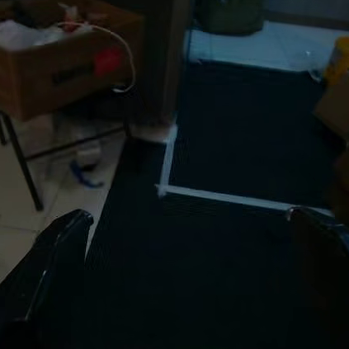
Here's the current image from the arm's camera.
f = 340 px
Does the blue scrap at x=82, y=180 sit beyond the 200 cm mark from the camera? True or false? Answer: false
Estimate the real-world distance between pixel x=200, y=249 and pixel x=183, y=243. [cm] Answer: approximately 6 cm
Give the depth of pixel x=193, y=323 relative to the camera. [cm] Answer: approximately 87 cm
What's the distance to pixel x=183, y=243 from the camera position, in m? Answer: approximately 1.04 m
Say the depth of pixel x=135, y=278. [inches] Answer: approximately 37 in
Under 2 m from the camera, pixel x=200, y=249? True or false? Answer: true
